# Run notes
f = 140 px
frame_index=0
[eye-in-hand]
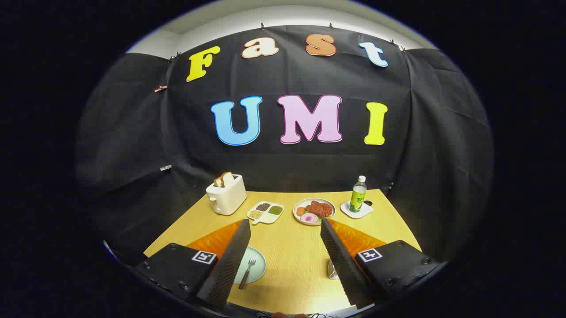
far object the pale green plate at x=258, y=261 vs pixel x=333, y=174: pixel x=333, y=174
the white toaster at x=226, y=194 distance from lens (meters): 0.66
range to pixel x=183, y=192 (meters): 1.03
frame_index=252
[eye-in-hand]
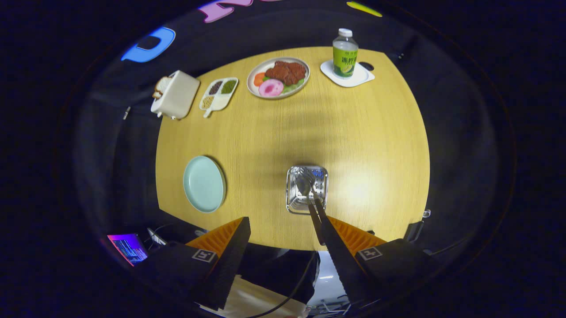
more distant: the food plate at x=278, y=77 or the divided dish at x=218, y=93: divided dish
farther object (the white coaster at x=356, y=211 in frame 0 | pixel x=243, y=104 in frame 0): pixel x=243, y=104 in frame 0
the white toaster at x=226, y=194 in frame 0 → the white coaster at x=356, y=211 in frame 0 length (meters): 0.63
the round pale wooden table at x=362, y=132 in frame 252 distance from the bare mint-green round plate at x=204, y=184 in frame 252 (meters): 0.51
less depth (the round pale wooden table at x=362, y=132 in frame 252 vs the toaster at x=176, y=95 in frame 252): round pale wooden table
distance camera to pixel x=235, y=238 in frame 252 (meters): 0.10
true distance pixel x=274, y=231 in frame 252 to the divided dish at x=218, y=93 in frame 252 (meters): 0.57
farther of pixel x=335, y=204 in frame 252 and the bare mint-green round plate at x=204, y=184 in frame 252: bare mint-green round plate at x=204, y=184 in frame 252
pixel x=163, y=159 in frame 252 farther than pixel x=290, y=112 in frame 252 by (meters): 0.16
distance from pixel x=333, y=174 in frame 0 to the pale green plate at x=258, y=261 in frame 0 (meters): 0.72
